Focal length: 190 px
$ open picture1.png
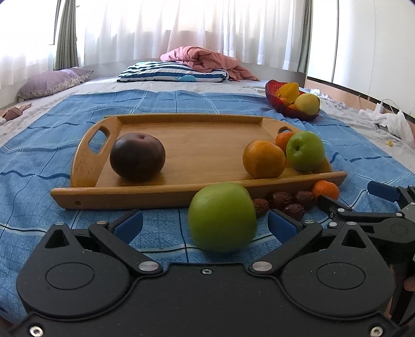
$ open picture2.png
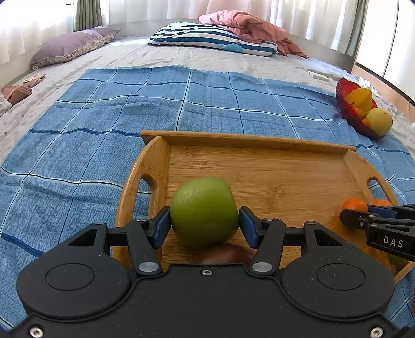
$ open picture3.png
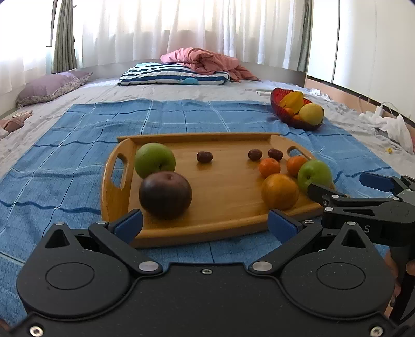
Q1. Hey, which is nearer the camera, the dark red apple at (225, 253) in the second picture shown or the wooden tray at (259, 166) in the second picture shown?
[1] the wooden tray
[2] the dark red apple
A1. [2]

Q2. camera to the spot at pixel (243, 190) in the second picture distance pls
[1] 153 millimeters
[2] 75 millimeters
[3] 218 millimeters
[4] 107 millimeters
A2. [3]

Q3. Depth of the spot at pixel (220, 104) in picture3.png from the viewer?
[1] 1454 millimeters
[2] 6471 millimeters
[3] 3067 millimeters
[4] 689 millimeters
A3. [4]

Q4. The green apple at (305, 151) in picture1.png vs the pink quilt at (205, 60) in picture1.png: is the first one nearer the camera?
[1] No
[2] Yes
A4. [2]

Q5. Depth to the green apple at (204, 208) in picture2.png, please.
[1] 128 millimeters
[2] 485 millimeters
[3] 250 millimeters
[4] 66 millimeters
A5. [1]

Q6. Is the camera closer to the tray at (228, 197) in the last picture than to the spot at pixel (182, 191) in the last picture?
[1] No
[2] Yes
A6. [1]

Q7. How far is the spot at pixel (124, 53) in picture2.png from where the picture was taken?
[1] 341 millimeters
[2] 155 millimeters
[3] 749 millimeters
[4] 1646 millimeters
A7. [3]

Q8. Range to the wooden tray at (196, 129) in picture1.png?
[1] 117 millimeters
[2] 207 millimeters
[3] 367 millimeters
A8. [3]

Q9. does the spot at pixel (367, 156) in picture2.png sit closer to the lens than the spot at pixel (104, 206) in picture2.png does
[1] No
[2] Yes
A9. [1]

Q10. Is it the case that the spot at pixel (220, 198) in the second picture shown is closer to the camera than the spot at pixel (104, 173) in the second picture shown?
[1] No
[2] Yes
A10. [2]

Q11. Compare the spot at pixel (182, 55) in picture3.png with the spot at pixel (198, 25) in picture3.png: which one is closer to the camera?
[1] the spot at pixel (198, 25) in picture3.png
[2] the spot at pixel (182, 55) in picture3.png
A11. [2]

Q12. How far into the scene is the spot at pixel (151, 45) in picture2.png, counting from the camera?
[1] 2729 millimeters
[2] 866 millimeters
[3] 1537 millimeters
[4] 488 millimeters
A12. [2]

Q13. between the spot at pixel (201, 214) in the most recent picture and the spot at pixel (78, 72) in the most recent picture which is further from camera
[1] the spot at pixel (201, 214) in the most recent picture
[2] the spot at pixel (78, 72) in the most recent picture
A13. [2]

